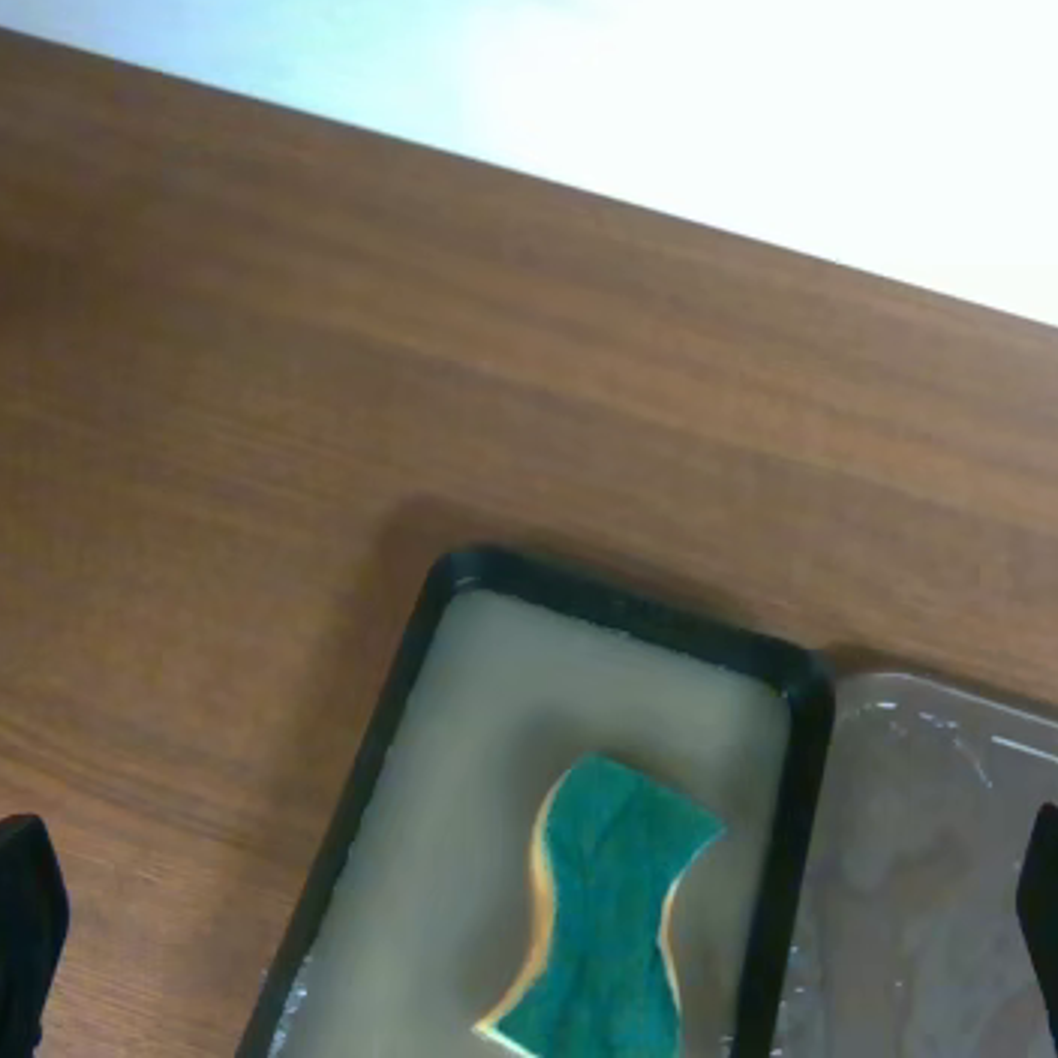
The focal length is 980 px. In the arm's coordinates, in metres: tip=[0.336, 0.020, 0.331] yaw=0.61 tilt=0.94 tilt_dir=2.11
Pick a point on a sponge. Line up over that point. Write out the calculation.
Sponge: at (590, 1008)
Spot straight below the gripper: (456, 986)
Error right in the picture ≈ 0.050 m
Error up in the picture ≈ -0.008 m
Picture right, in the arm's axes = (cos(yaw), sin(yaw)) = (cos(0.61), sin(0.61)) = (0.820, 0.573)
Picture up, in the arm's axes = (-sin(yaw), cos(yaw)) = (-0.573, 0.820)
Move = error right × picture right + error up × picture up = 0.050 × (0.820, 0.573) + (-0.008) × (-0.573, 0.820) = (0.046, 0.022) m
Goal = tip + move = (0.336, 0.020) + (0.046, 0.022) = (0.382, 0.042) m
Distance to move = √(0.046² + 0.022²) = 0.051 m
Already lined up (within 0.02 m)? 0.051 ≥ 0.02, so no
